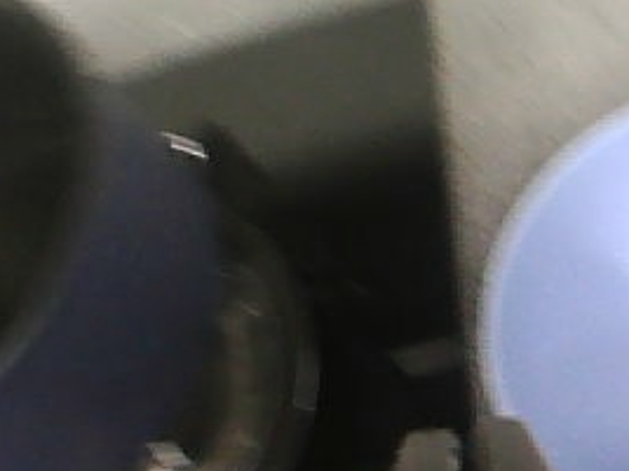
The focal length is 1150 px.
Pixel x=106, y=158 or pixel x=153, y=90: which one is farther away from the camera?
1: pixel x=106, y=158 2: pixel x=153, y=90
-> 2
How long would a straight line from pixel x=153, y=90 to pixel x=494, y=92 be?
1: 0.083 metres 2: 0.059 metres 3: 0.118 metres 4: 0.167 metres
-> 4
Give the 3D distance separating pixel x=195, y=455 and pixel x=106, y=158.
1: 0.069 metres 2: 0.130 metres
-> 2
